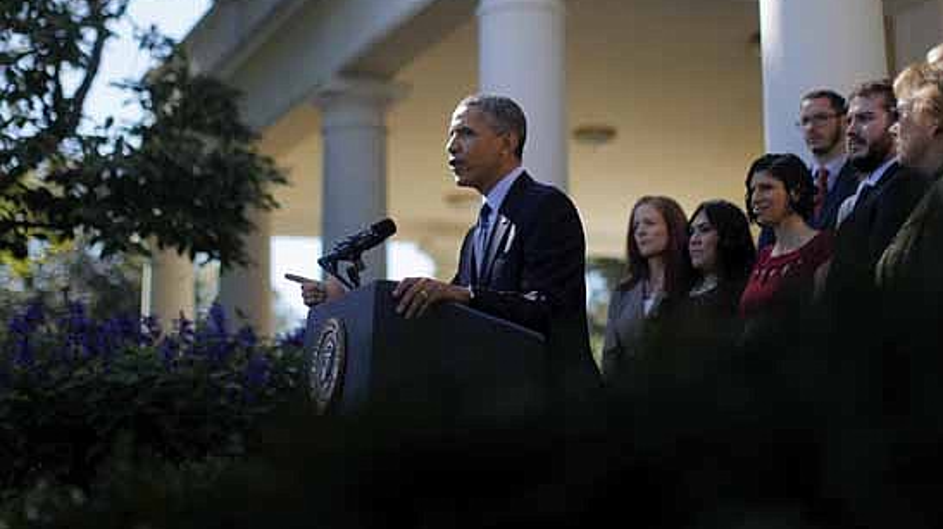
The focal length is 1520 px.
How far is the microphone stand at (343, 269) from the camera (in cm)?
477.7
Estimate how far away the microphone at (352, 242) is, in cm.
467.2
